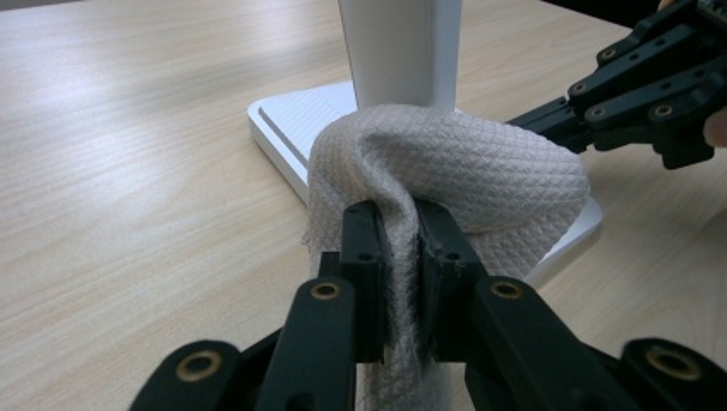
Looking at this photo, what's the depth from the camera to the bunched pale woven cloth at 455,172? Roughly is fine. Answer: approx. 10 centimeters
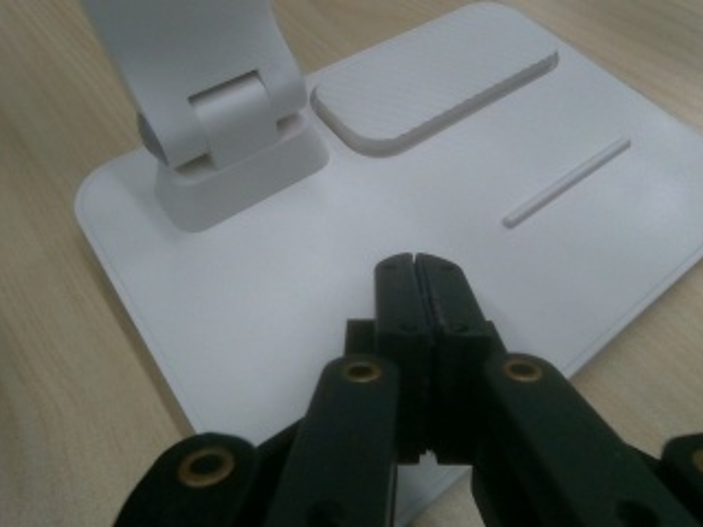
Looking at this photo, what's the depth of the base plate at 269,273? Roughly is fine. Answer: approx. 12 centimeters
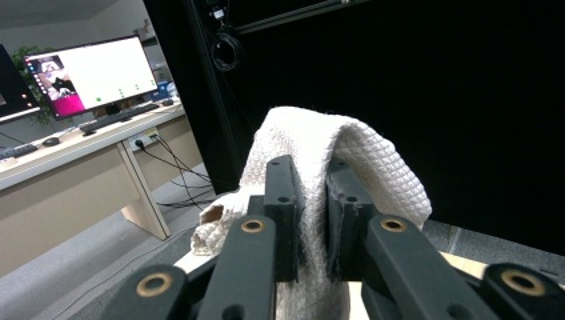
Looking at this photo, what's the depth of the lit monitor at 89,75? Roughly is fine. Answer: approx. 169 centimeters
